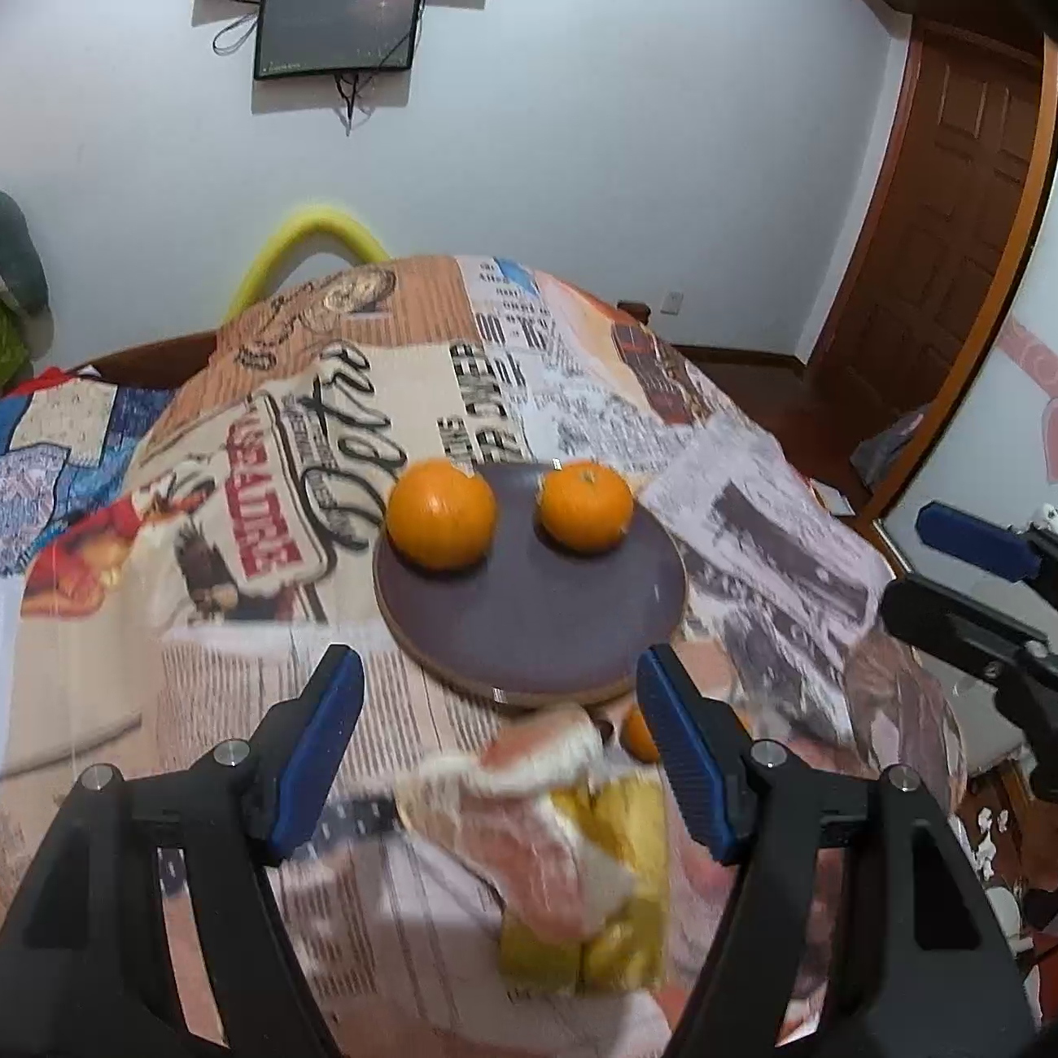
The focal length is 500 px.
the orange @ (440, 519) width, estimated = 6 centimeters
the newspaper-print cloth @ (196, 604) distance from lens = 25 centimeters
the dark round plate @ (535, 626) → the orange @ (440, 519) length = 8 centimeters
